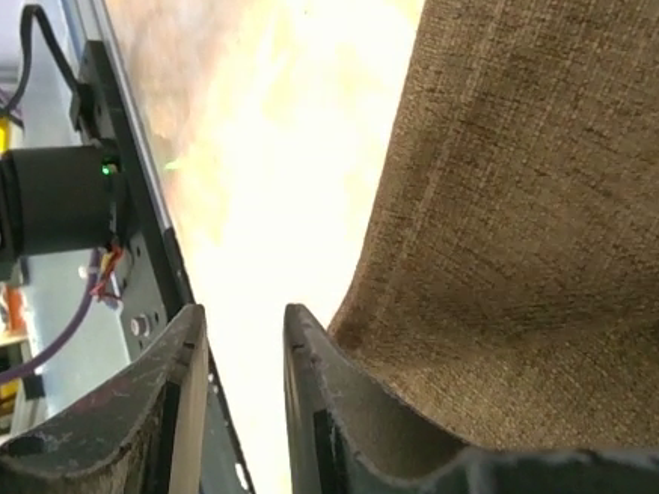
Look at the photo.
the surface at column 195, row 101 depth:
0.290m
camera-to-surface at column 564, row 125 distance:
0.123m
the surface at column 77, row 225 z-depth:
0.351m
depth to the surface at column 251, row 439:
0.287m
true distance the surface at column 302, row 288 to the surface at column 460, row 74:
0.116m
